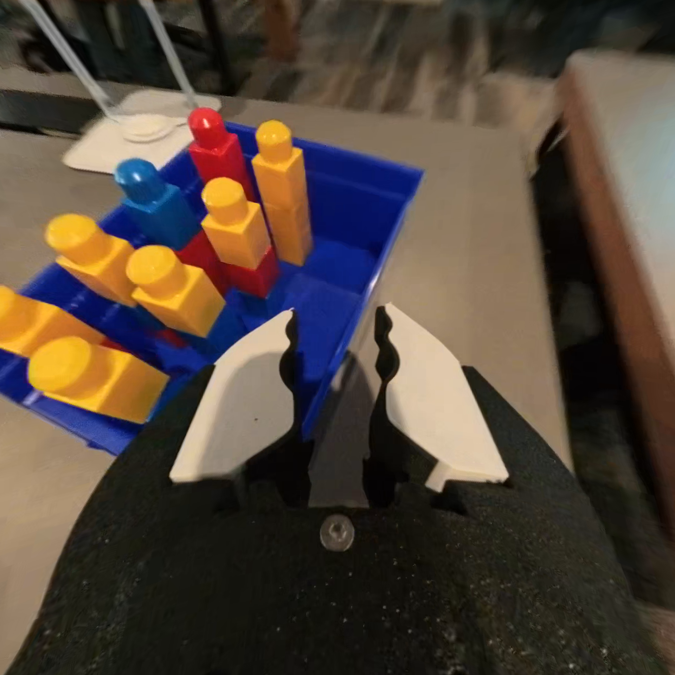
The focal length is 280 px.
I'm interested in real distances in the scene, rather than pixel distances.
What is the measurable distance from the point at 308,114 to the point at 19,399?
0.533 metres

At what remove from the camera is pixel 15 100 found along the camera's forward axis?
0.493 meters

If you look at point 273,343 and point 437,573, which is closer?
point 437,573

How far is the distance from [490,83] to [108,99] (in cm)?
242.5

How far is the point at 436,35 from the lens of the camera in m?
2.259

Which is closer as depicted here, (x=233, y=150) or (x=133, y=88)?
(x=233, y=150)

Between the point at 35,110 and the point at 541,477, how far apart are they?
802 millimetres

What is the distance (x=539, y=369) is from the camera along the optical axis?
26.8cm

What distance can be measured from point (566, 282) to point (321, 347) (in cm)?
29.4

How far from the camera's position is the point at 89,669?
3.6 cm

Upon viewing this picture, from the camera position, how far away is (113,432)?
0.197 m

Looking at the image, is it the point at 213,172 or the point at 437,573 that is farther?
the point at 213,172

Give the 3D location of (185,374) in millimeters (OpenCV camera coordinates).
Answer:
(-143, 35, 266)

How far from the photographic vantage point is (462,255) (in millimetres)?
334

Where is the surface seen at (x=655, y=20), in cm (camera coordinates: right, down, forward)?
(73.5, -73.1, 65.4)

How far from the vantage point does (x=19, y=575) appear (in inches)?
7.96

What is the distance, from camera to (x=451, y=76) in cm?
195.0
